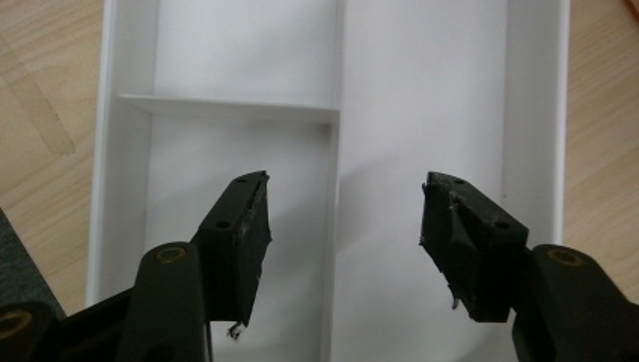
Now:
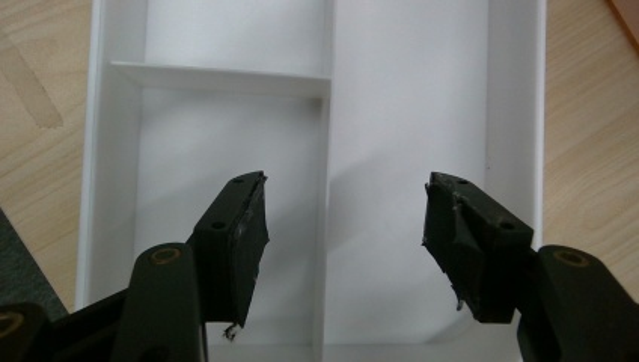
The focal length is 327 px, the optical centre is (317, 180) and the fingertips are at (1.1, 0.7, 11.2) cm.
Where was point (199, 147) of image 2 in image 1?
[207, 169]
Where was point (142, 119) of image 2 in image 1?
[151, 145]
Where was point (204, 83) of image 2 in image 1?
[212, 111]
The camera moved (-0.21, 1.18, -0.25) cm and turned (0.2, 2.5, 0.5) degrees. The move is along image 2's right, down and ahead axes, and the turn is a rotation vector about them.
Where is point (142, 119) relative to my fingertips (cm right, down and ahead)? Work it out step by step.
Match in image 1: (151, 145)
Lens distortion: small
With the camera's turn undone = (151, 145) rotated by (-0.2, -2.5, -0.5) degrees = (132, 147)
Shift in y = 147 - 119 = 28 px
Pixels from centre = 147 - 180 = -33 px
Depth = (focal length * move down - pixels from centre * move ahead) / shift = (327 * 1.18 - (-33) * (-0.25)) / 28 = (385.86 - 8.25) / 28 = 377.61 / 28 = 13.5 cm
Right of the camera = (x - centre x) * depth / focal length = (142 - 317) * 13.5 / 327 = -7.2 cm
Down from the camera = (y - centre y) * depth / focal length = (119 - 180) * 13.5 / 327 = -2.5 cm
Offset = (right, down, depth) - fingertips = (-7.2, -2.5, 13.5) - (1.1, 0.7, 11.2) = (-8.3, -3.2, 2.3) cm
If I closed now, would that point be between the fingertips? no
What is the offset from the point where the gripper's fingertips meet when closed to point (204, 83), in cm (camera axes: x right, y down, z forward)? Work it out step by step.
Match in image 1: (212, 111)
Lens distortion: small
With the camera's turn undone = (212, 111) rotated by (-0.2, -2.5, -0.5) degrees = (196, 112)
Shift in y = 112 - 83 = 29 px
Pixels from centre = 112 - 180 = -68 px
Depth = (focal length * move down - pixels from centre * move ahead) / shift = (327 * 1.18 - (-68) * (-0.25)) / 29 = (385.86 - 17) / 29 = 368.86 / 29 = 12.7 cm
Right of the camera = (x - centre x) * depth / focal length = (204 - 317) * 12.7 / 327 = -4.4 cm
Down from the camera = (y - centre y) * depth / focal length = (83 - 180) * 12.7 / 327 = -3.8 cm
Offset = (right, down, depth) - fingertips = (-4.4, -3.8, 12.7) - (1.1, 0.7, 11.2) = (-5.5, -4.5, 1.5) cm
If I closed now, would that point be between the fingertips? no
